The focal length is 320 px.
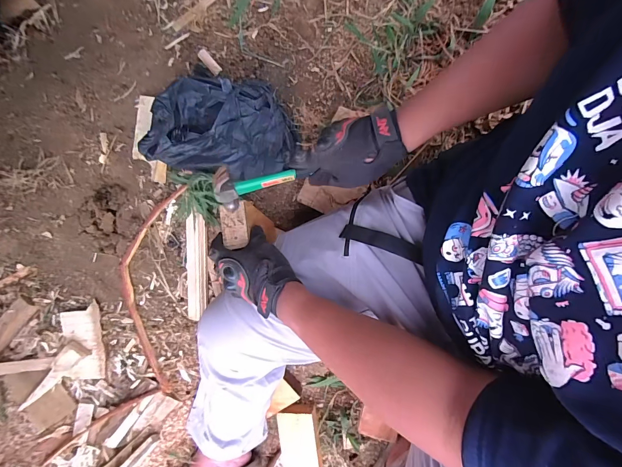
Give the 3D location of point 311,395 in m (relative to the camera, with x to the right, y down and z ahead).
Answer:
(0.002, 0.405, 0.801)

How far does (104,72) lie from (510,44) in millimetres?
726

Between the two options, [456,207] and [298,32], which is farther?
[298,32]

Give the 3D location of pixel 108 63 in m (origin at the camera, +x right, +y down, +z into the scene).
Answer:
(-0.419, -0.352, 0.661)

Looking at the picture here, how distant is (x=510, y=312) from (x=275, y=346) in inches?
13.09

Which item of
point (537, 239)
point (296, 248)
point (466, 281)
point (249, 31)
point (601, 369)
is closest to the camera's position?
point (601, 369)

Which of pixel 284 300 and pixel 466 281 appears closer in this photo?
pixel 466 281

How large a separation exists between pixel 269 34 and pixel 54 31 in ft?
1.525

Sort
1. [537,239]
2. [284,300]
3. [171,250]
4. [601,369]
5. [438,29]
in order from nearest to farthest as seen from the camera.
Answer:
[601,369], [537,239], [284,300], [438,29], [171,250]

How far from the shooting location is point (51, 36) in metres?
0.677

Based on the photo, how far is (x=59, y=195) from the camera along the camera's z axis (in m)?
0.672

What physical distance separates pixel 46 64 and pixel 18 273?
444mm

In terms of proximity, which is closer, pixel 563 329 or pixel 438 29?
pixel 563 329

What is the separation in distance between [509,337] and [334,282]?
22.0cm

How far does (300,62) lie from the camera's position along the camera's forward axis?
63.6 centimetres

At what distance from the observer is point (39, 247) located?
0.683 m

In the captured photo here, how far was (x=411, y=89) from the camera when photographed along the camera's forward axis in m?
0.602

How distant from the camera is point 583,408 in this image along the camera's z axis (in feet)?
0.628

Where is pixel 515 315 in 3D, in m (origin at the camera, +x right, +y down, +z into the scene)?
(0.168, 0.067, 0.263)

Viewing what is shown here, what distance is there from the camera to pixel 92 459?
0.717 m

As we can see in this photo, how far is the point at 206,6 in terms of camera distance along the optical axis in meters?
0.644

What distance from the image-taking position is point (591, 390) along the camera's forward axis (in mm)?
189

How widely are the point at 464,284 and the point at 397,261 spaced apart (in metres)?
0.123
